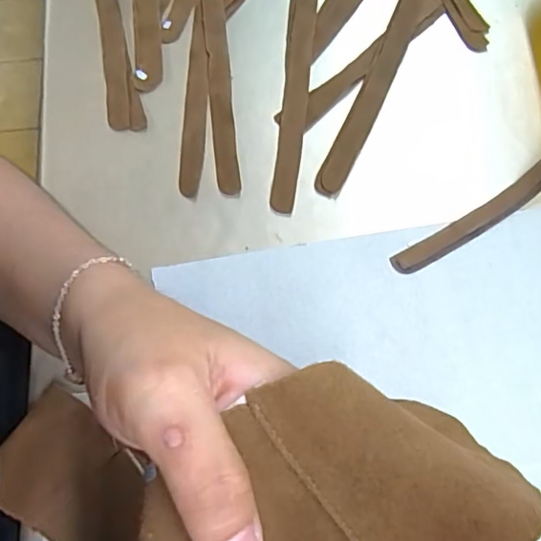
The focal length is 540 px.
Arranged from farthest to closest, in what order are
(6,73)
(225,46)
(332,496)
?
(6,73), (225,46), (332,496)

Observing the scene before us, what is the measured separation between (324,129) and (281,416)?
1.000ft

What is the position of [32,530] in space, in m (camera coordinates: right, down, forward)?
(-0.141, 0.156, 0.351)

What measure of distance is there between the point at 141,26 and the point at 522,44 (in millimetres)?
325

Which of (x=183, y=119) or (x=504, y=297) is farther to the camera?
(x=183, y=119)

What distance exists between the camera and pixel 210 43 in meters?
0.445

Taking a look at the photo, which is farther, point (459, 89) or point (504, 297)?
point (459, 89)

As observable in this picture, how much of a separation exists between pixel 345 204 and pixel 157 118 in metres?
0.166

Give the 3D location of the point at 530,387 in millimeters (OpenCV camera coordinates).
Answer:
(175, 78, 354)

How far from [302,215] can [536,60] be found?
245 mm

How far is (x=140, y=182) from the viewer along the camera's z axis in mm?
426

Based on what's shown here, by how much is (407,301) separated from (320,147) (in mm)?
136

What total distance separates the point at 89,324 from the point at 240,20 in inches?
14.09

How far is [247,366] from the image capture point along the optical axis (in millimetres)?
169

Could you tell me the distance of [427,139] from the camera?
412 mm

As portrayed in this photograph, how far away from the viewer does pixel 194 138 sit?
43.4cm

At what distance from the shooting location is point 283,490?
160mm

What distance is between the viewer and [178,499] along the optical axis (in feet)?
0.494

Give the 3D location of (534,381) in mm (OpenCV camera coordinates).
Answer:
(178, 75, 355)

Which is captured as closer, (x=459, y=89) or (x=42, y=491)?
(x=42, y=491)

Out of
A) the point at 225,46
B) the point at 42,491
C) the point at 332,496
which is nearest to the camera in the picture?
the point at 332,496

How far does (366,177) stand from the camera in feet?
1.342

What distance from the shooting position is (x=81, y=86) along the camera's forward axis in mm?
454
